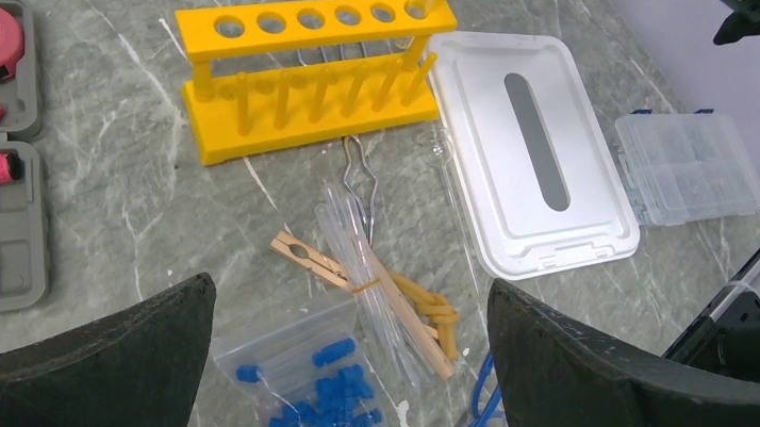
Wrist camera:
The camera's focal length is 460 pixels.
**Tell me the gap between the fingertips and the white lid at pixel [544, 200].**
about 39.1 cm

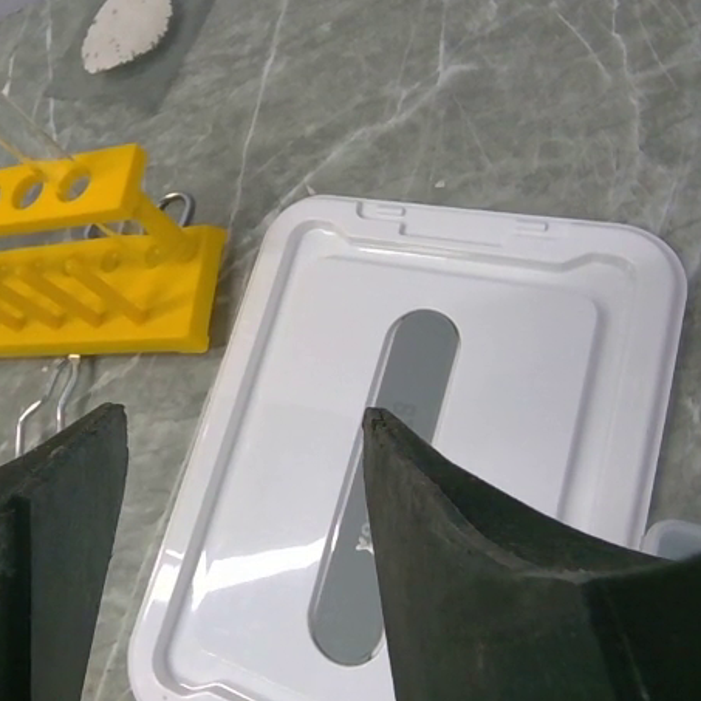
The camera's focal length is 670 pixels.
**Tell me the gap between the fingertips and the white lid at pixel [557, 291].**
about 22.5 cm

